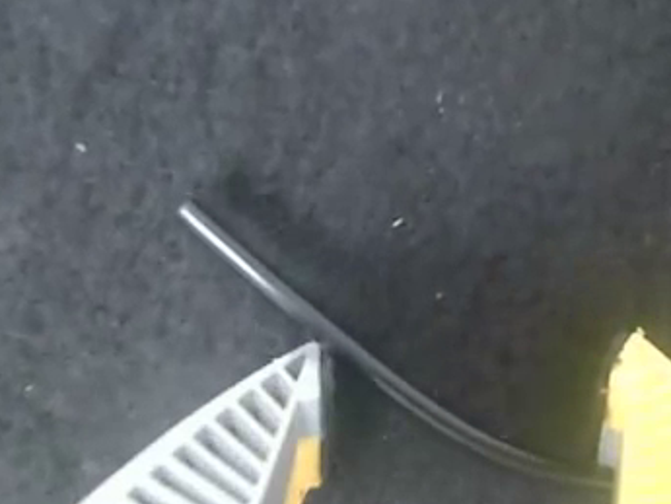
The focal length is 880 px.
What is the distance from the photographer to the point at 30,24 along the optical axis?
0.115 m

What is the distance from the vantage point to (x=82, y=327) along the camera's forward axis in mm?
125

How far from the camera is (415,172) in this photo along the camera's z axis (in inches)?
4.64

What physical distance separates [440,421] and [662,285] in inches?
1.45

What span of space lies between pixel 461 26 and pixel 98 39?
0.151 ft

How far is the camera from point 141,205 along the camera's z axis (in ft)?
0.394

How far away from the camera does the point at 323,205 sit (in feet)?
0.392

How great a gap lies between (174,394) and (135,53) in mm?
47

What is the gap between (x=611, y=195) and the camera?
11.8cm

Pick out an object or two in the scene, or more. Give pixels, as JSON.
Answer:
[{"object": "black cable", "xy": [399, 396]}]

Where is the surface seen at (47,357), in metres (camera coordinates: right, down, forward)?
(-0.039, 0.014, 0.126)

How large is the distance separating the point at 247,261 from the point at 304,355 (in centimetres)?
1.5

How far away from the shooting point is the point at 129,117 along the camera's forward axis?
117mm

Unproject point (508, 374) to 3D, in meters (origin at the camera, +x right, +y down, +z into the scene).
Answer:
(0.025, 0.018, 0.125)

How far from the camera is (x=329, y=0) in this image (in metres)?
0.113
